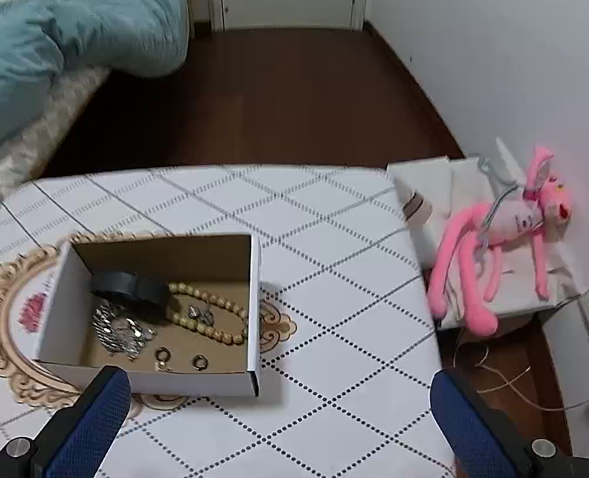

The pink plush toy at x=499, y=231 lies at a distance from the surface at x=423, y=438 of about 569 mm.
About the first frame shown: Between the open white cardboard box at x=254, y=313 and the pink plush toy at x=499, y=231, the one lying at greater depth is the pink plush toy.
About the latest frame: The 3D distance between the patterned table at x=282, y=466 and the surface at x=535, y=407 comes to 756 mm.
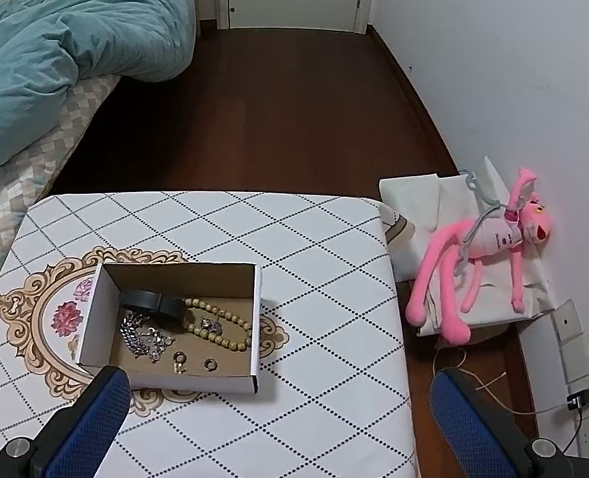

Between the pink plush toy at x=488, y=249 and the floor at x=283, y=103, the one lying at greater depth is the floor.
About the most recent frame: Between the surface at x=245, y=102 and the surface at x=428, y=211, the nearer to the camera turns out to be the surface at x=428, y=211.
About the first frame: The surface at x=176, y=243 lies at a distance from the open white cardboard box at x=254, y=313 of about 103 mm.
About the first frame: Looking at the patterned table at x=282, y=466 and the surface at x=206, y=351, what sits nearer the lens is the patterned table at x=282, y=466.
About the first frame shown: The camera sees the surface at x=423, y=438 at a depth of 261 mm.
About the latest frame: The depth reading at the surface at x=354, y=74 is 1685 mm.
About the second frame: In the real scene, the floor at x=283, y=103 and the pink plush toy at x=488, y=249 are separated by 1056 mm, point to point.
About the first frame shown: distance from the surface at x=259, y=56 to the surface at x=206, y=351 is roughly 1735 mm
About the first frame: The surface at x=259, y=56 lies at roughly 1688 mm from the camera.
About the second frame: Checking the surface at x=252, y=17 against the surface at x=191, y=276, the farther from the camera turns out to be the surface at x=252, y=17.
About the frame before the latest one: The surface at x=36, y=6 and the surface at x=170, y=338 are 766 mm apart.
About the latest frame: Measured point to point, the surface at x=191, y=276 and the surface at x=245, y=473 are 218 mm apart.
